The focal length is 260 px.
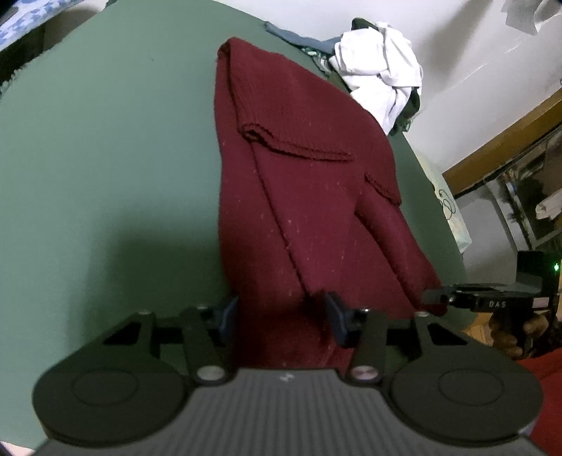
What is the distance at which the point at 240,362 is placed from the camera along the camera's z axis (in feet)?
0.449

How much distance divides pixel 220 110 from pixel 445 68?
3.231 ft

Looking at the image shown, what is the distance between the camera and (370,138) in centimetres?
34.5

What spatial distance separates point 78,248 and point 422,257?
1.186 feet

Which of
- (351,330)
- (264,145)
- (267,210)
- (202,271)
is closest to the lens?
(351,330)

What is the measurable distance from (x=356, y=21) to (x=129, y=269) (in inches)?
28.39

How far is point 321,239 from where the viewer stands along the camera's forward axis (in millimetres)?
197

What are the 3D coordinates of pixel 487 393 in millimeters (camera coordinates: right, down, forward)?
(48, 39, 41)

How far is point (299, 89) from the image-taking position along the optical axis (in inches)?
10.73

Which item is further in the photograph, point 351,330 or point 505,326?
point 505,326

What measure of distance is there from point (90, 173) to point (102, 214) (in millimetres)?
35

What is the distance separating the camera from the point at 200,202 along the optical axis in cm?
18.9

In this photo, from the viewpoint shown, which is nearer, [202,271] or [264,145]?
[202,271]

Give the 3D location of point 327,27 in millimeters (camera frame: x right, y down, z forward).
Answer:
(108, -596, 577)

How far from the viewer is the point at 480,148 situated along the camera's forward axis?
49.31 inches

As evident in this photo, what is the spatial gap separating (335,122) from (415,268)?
0.674 feet

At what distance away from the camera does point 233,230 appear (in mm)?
174

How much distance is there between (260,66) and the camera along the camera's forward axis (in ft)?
0.816

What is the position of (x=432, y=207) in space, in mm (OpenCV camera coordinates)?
(321, -59, 528)

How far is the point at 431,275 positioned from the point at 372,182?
0.485 feet

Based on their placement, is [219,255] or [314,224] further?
[314,224]

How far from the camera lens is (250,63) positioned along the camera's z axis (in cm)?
24.0

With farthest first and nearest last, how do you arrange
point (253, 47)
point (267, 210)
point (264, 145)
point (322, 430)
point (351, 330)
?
point (253, 47), point (264, 145), point (267, 210), point (351, 330), point (322, 430)
